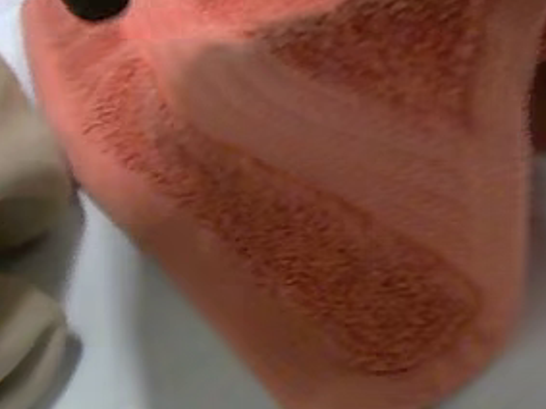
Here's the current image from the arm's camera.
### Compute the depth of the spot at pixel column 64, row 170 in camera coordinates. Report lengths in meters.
Approx. 0.224m.

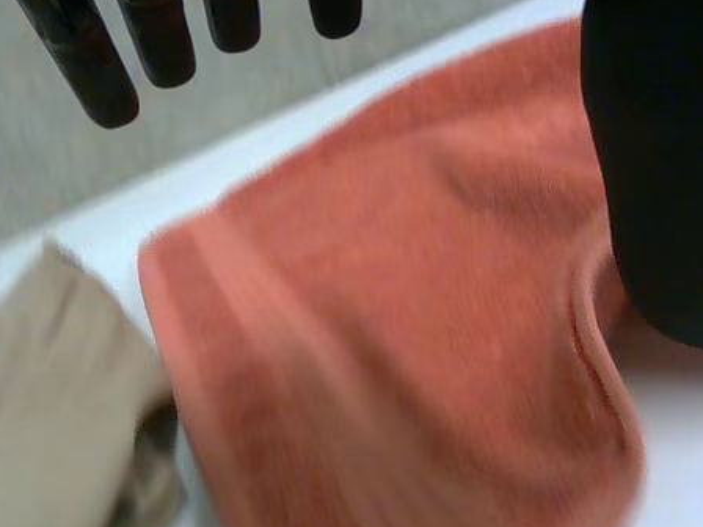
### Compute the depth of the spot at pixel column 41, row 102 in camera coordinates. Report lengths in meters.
Approx. 0.622m.

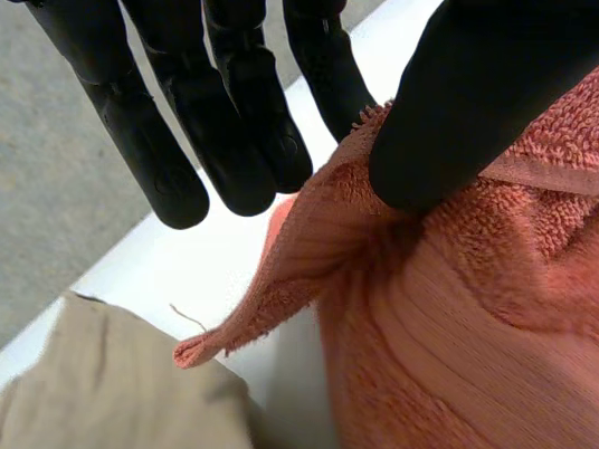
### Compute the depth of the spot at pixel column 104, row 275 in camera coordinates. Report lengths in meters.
Approx. 0.498m.

